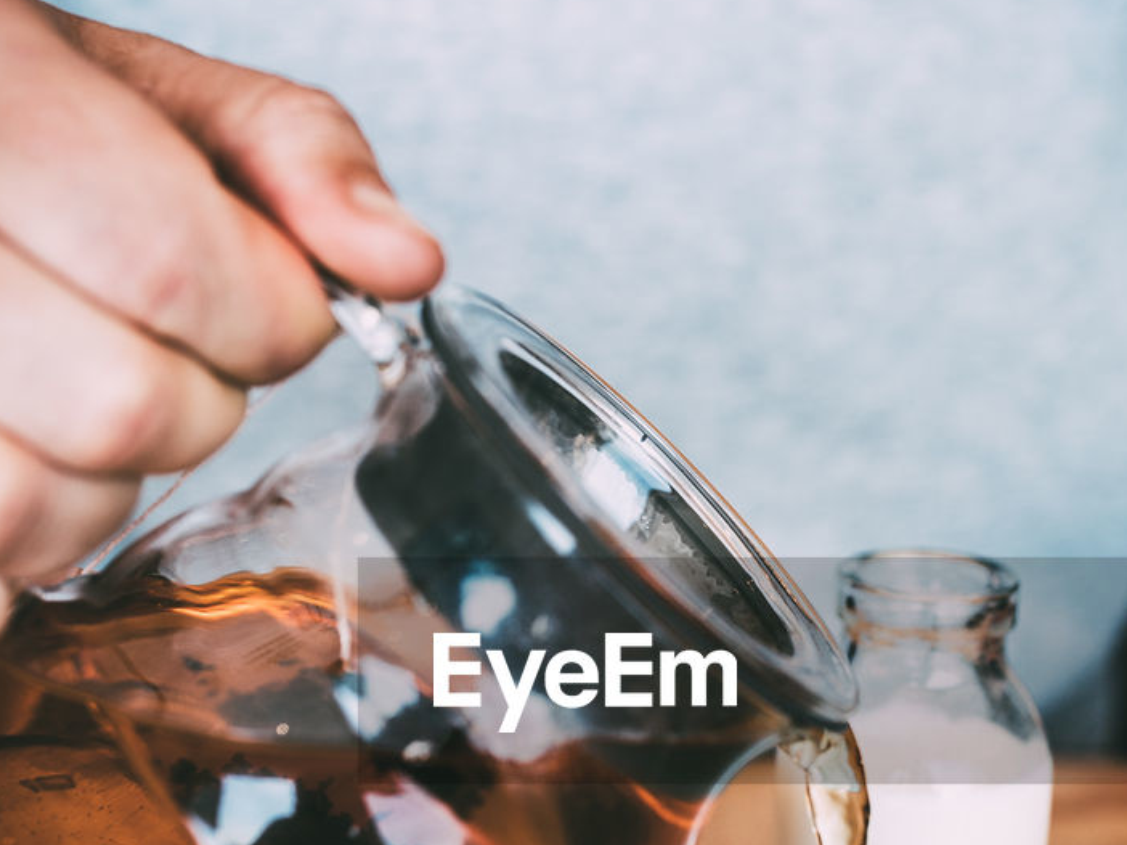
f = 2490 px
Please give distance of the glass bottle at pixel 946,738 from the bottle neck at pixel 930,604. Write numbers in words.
Three centimetres.

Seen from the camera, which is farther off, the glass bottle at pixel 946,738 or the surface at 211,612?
The glass bottle at pixel 946,738.

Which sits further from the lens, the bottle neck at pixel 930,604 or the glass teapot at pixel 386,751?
The bottle neck.

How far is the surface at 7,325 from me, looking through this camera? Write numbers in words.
Thirty-six centimetres.

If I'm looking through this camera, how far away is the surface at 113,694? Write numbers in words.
Thirty-eight centimetres.

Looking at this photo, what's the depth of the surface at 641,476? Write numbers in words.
Forty-one centimetres.

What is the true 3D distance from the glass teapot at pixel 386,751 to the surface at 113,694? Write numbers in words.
Five centimetres.

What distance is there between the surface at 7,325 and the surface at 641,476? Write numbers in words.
Eleven centimetres.

